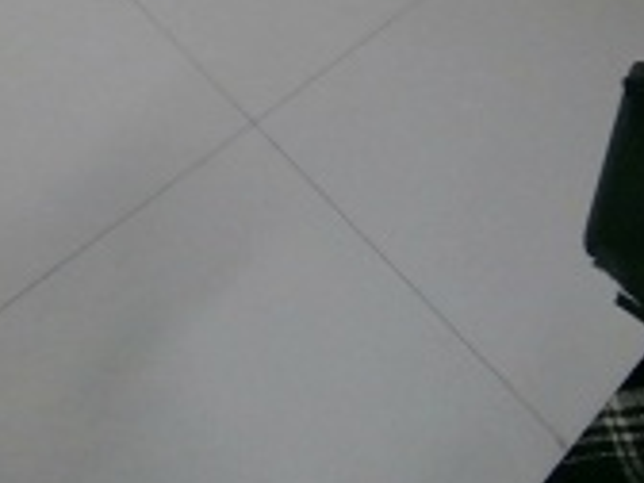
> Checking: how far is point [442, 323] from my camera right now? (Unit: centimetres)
approximately 22.0 cm
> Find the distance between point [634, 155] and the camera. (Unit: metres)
approximately 0.090 m
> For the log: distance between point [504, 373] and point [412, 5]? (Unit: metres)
approximately 0.112 m
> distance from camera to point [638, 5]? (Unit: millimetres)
approximately 293 mm
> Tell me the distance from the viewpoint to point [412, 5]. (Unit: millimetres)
approximately 260 mm
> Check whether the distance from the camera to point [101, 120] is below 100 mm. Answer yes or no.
no
